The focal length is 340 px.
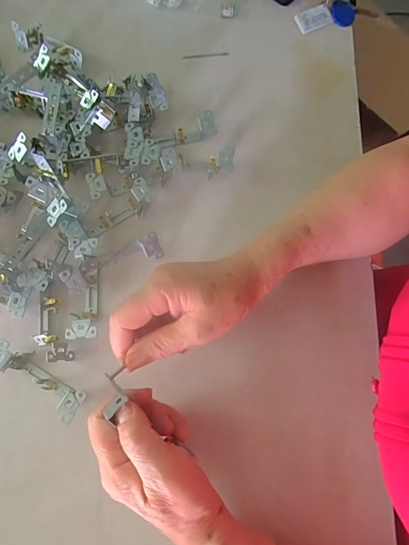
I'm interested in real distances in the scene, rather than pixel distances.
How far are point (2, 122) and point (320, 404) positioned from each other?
50.9 cm

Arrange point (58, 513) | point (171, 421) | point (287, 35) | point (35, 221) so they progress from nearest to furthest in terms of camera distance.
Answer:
point (171, 421) → point (58, 513) → point (35, 221) → point (287, 35)

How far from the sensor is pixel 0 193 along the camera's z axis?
38.0 cm

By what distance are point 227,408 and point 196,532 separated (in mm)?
111

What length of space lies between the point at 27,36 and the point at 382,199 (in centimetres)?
47.9

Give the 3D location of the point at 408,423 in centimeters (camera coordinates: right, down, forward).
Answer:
(14.1, 10.5, 22.4)

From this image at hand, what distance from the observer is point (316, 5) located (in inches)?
18.56

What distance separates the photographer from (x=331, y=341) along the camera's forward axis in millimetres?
355

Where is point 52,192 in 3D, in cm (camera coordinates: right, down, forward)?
(-16.2, -8.6, 36.9)

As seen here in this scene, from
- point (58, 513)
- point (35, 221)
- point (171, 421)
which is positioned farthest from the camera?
point (35, 221)

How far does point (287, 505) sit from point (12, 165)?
0.46 metres

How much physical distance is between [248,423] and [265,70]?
42.6cm

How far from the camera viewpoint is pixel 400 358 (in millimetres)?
246

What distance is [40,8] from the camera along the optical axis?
1.588 ft

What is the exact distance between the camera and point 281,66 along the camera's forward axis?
441 mm

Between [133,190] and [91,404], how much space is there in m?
0.23

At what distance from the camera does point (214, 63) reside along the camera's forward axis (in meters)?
0.45

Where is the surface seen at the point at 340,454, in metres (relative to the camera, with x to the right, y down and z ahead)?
(0.136, 0.182, 0.327)

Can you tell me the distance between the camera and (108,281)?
0.38 m

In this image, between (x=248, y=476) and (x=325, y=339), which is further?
(x=325, y=339)

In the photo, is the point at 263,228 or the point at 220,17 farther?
the point at 220,17

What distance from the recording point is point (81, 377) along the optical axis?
35.2 centimetres
